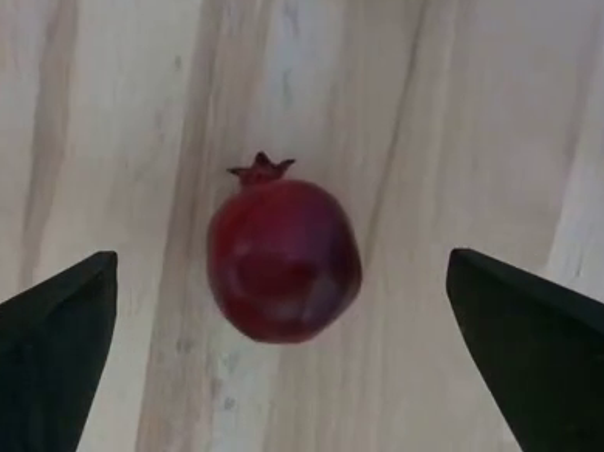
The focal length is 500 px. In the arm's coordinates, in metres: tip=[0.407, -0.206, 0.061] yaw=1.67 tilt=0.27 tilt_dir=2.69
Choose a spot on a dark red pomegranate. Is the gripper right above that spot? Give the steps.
Dark red pomegranate: pixel (285, 256)
Going straight down, the gripper lands at: (261, 243)
Gap right in the picture ≈ 0.007 m
Gap up in the picture ≈ -0.004 m
Picture right, in the arm's axes = (cos(yaw), sin(yaw)) = (cos(1.67), sin(1.67)) = (-0.099, 0.995)
Picture up, in the arm's axes = (-sin(yaw), cos(yaw)) = (-0.995, -0.099)
Move = gap right * picture right + gap up * picture up = 0.007 * (-0.099, 0.995) + (-0.004) * (-0.995, -0.099) = (0.003, 0.007) m
Target = tip + move = (0.407, -0.206) + (0.003, 0.007) = (0.410, -0.199) m
Distance to move = sqrt(0.003^2 + 0.007^2) = 0.008 m
Lined up (within 0.02 m)? 0.008 < 0.02, so yes
